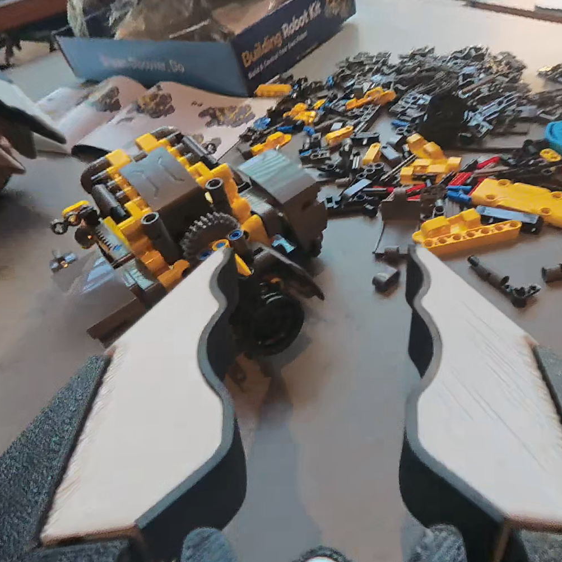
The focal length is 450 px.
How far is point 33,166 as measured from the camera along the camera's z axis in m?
0.489

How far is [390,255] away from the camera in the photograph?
25.0cm

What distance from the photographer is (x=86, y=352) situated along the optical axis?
27.1 cm

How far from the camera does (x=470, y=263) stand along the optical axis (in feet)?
0.779

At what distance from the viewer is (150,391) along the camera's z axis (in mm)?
84

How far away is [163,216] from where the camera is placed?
0.668 ft

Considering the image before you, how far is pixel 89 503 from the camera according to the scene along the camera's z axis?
6.6 cm
